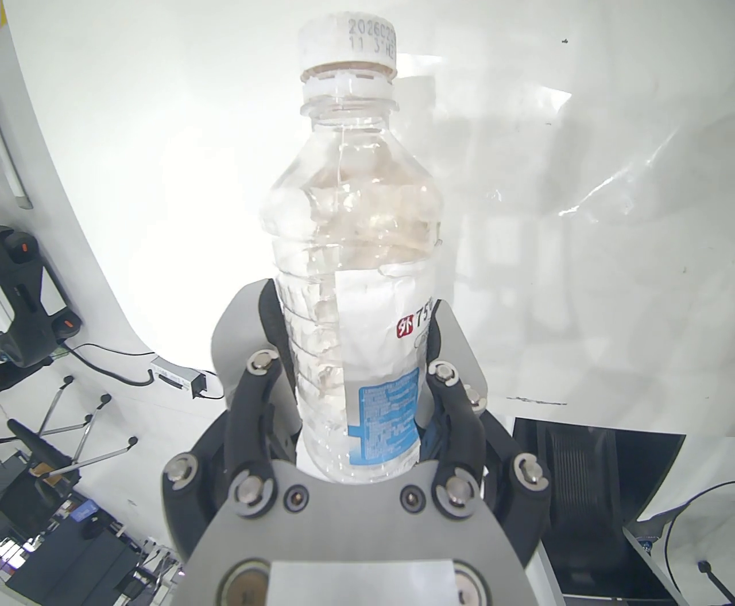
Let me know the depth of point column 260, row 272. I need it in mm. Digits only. 189
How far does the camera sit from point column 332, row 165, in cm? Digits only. 8.0
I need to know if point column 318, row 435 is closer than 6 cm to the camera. Nope.
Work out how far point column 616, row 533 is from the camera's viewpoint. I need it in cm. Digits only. 49.7
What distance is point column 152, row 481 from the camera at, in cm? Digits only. 221.7
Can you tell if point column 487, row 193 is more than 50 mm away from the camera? Yep.
